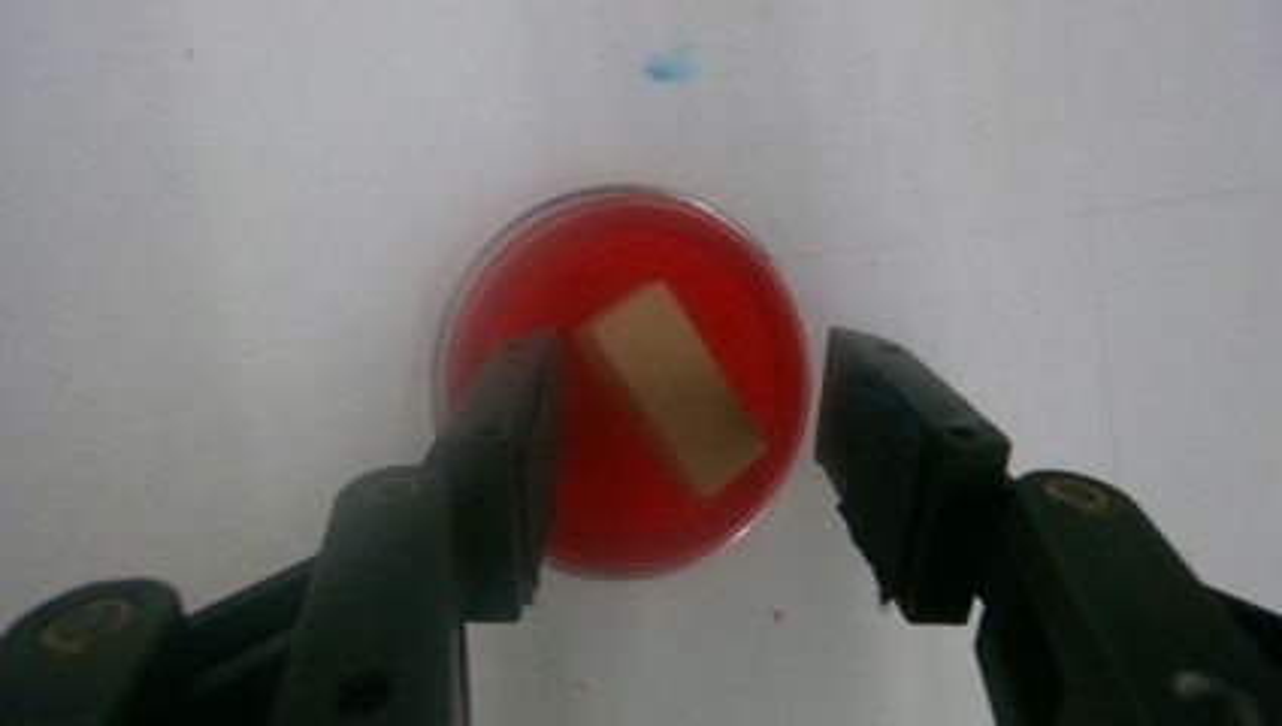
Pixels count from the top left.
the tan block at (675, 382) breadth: 16 mm
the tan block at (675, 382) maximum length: 36 mm
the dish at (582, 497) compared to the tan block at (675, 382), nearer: The tan block
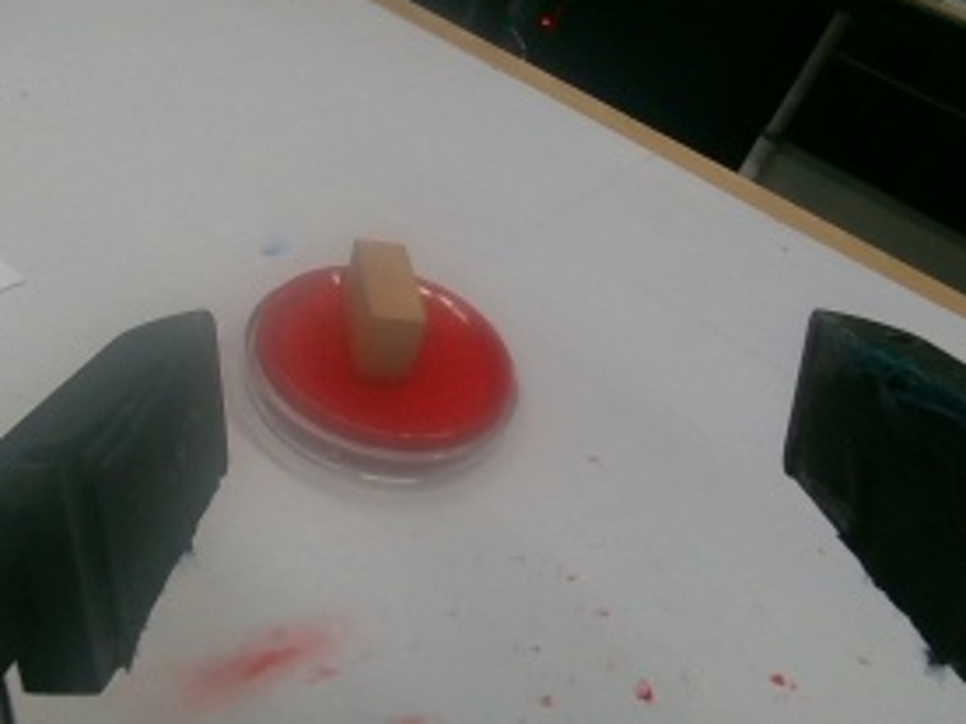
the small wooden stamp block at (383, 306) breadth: 21 mm
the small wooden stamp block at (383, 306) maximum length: 39 mm
